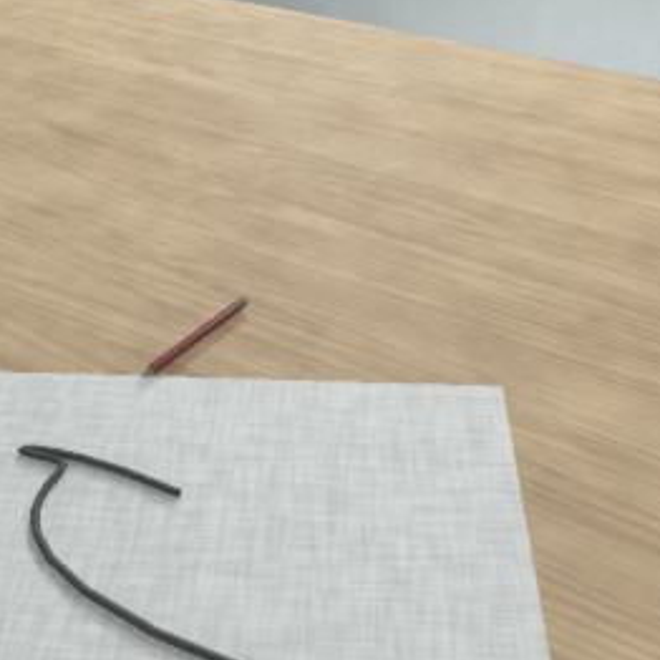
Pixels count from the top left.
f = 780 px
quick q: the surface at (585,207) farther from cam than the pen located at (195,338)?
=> Yes
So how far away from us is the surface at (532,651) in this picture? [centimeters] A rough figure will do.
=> 35 centimeters
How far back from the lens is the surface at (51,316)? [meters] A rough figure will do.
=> 0.56 meters
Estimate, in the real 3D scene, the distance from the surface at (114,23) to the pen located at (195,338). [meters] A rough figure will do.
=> 0.66 meters
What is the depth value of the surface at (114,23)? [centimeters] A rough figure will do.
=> 103 centimeters
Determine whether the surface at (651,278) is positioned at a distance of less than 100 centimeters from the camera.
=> Yes
